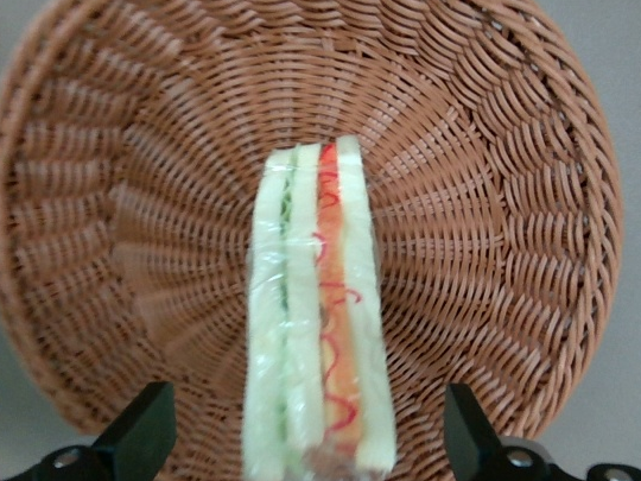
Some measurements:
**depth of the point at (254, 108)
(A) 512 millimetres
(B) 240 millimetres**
B

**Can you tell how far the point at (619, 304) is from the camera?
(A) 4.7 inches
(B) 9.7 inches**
B

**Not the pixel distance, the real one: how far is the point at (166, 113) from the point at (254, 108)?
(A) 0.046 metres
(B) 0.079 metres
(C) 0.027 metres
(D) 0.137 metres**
A

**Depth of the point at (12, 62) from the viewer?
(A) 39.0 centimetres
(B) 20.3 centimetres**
B

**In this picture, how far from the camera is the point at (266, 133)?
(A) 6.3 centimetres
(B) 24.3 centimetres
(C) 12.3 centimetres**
B

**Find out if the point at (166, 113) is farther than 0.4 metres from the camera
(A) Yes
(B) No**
B

